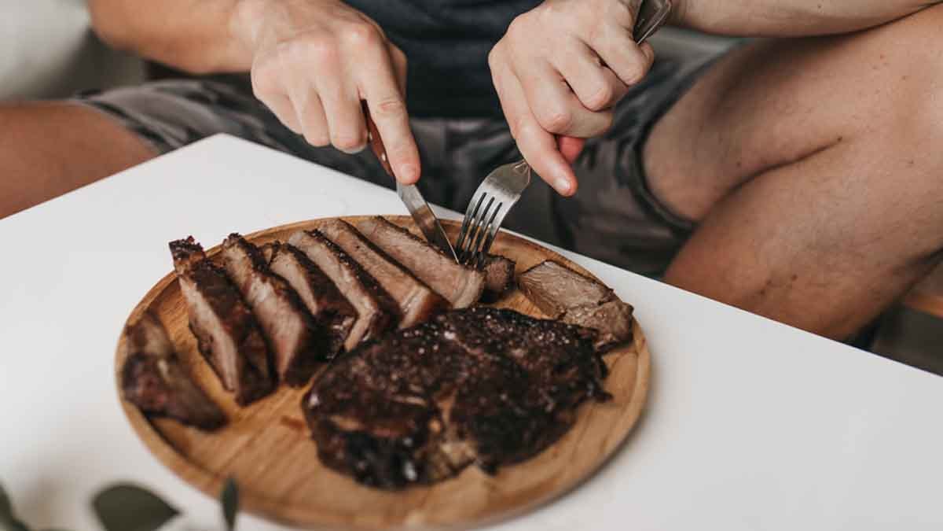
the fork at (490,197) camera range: 63.0 centimetres
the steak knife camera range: 64.2 centimetres
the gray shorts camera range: 87.9 centimetres
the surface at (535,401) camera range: 50.7 centimetres
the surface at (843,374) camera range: 57.0 centimetres
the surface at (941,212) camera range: 68.1 centimetres
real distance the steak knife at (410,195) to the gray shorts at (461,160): 24.2 centimetres
